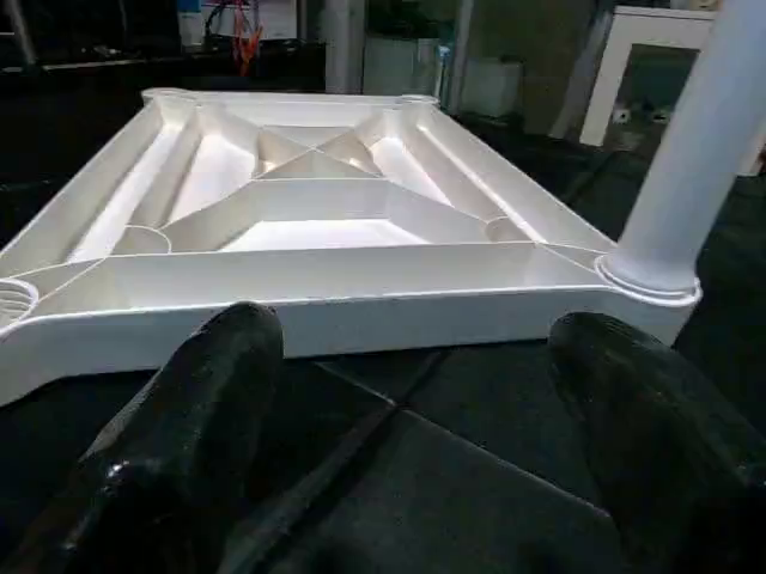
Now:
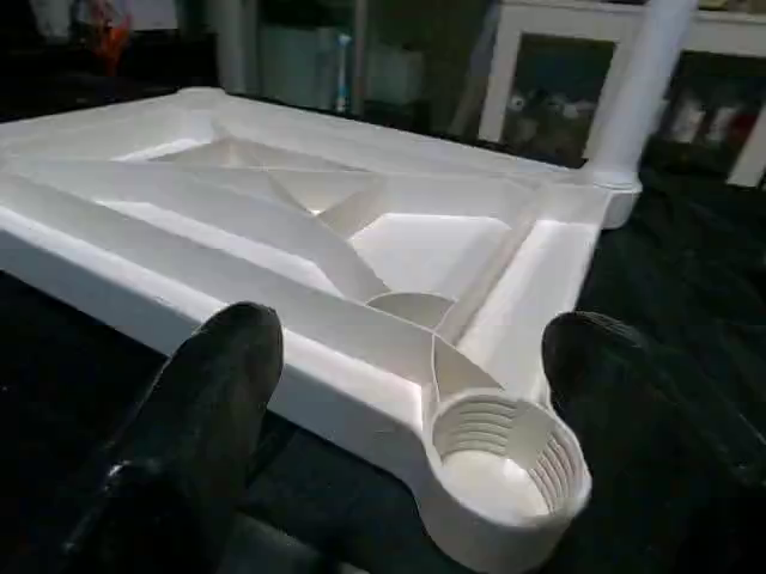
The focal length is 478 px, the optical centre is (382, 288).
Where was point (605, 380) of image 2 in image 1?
on the gripper
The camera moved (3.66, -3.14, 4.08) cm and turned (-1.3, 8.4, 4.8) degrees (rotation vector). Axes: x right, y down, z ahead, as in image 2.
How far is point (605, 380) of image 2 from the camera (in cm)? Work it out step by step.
In image 1: it moves with the camera, so can't triangulate
Depth by eye ≈ 7.9 cm
